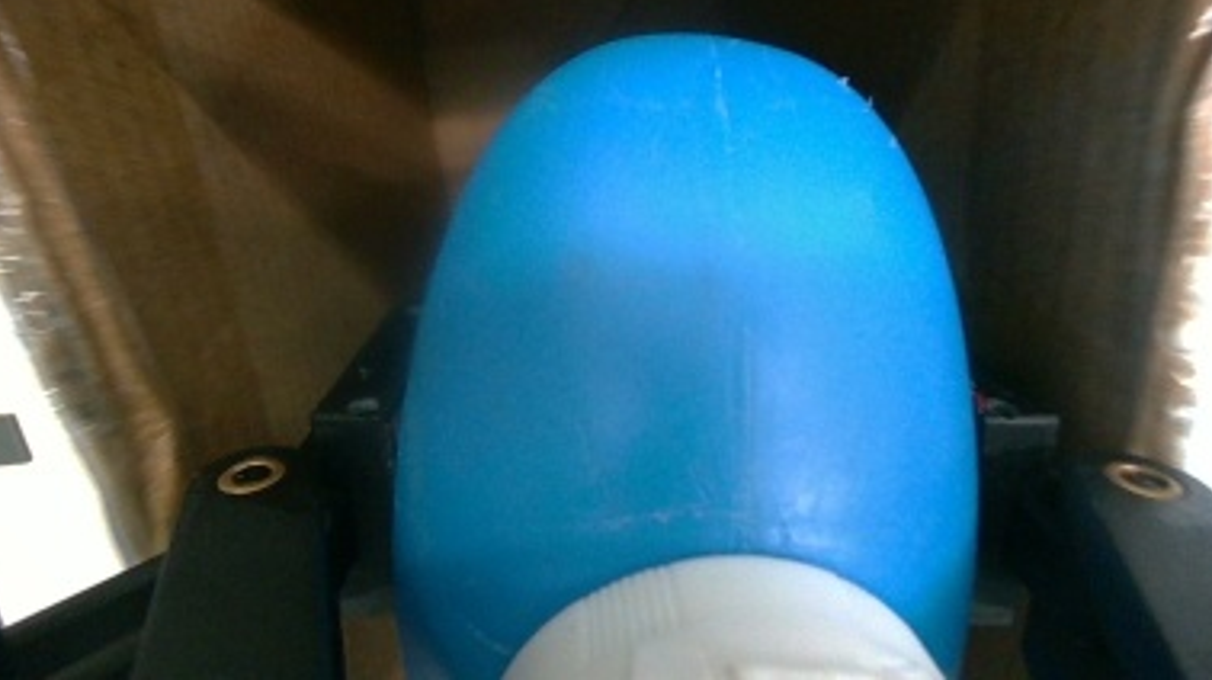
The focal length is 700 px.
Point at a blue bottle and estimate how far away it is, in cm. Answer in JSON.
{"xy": [687, 357], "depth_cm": 6.5}
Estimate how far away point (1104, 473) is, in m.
0.068
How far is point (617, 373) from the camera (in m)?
0.065
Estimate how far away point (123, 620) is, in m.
0.066
